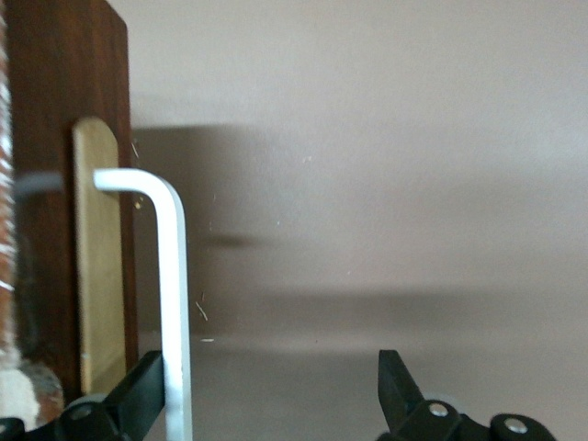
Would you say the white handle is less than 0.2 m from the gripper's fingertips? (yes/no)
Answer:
yes
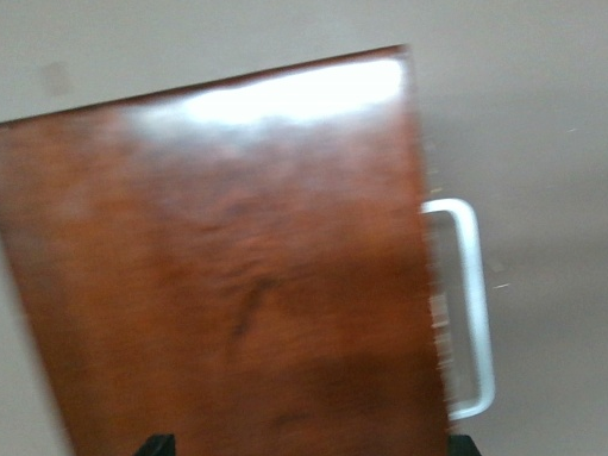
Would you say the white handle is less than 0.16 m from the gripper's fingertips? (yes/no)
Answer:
no
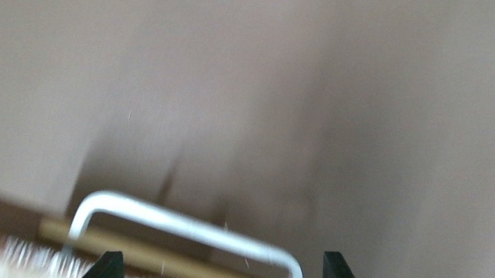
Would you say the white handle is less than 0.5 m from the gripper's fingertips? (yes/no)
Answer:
yes
